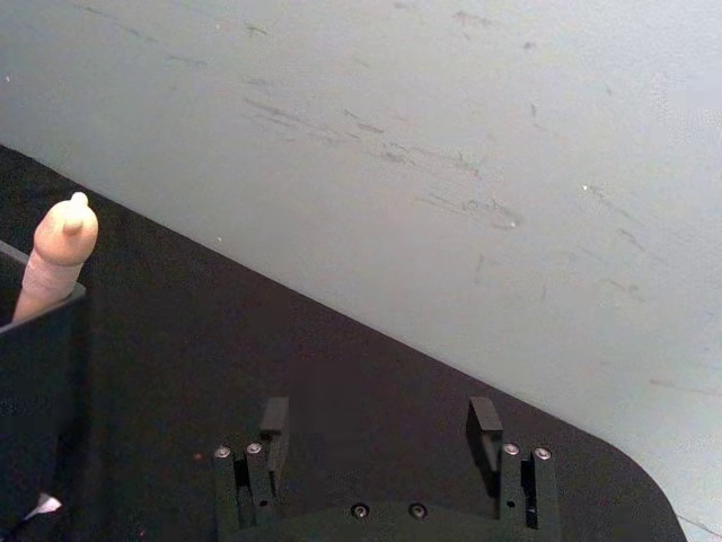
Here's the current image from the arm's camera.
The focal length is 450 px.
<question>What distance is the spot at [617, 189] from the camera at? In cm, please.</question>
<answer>34.7 centimetres</answer>
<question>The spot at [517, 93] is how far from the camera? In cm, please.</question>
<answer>34.4 centimetres</answer>
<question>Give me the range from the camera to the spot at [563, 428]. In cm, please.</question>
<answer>40.6 centimetres</answer>
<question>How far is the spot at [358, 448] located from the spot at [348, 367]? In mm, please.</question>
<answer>79 millimetres</answer>
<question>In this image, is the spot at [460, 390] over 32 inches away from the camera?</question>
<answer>nope</answer>
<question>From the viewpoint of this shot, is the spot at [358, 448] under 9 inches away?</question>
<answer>nope</answer>
